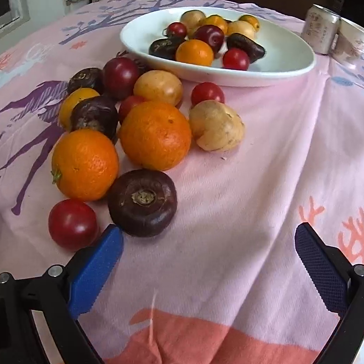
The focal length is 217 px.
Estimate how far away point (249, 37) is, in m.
0.266
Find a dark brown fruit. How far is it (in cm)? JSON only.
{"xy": [142, 203], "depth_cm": 11.1}
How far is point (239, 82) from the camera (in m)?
0.186
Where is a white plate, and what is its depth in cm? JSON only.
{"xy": [282, 56], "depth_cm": 26.6}
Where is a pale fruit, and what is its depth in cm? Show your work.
Pixel: (216, 126)
Opposite edges: (210, 100), (224, 150)
Apparent span = sqrt((224 - 210)^2 + (150 - 100)^2) = 52 px
Real span ≈ 3.6 cm
Distance = focal length * real span / apparent span = 217 * 3.6 / 52 = 15.0 cm
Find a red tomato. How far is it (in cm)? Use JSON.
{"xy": [72, 224], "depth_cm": 9.4}
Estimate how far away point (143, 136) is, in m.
0.119
